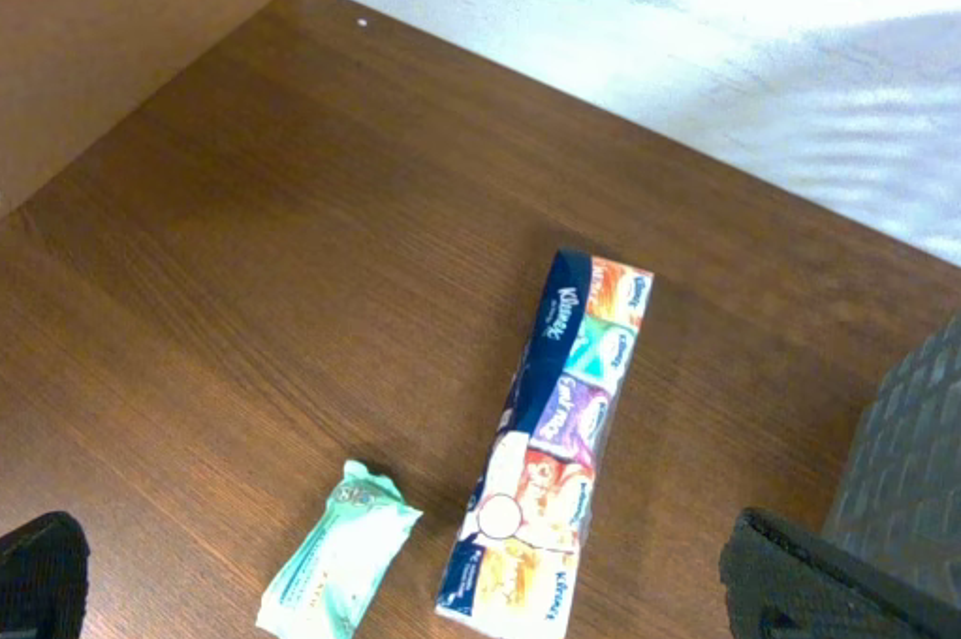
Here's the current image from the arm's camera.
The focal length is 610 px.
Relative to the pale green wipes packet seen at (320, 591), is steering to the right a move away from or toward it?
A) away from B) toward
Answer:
A)
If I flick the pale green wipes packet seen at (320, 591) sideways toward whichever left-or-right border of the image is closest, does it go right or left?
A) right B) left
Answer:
B)
